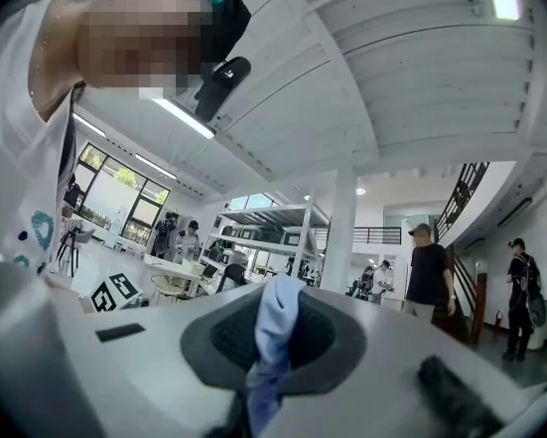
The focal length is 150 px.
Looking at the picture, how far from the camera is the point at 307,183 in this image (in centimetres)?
242.8

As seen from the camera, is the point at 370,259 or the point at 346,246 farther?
the point at 370,259

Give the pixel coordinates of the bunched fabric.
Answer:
(269,359)

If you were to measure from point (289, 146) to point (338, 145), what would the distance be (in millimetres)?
716

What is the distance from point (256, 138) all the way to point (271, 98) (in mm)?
749

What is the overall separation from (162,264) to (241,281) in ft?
4.439

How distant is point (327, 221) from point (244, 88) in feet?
6.027

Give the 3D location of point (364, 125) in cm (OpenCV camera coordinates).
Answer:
(95.6, -97.2, 125.9)

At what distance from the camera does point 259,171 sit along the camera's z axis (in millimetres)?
2716

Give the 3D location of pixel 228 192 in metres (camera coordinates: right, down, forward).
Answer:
(-1.275, -0.755, 4.155)

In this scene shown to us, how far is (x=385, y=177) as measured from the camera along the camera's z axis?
5836mm

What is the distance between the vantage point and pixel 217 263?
2144mm

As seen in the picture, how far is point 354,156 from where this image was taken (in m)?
1.783

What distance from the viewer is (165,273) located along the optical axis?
173.5 centimetres

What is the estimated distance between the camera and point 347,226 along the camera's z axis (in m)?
1.520

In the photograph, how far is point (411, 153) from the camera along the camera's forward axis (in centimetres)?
127.8

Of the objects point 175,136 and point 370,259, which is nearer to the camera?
point 175,136

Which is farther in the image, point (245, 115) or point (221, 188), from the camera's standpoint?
point (221, 188)
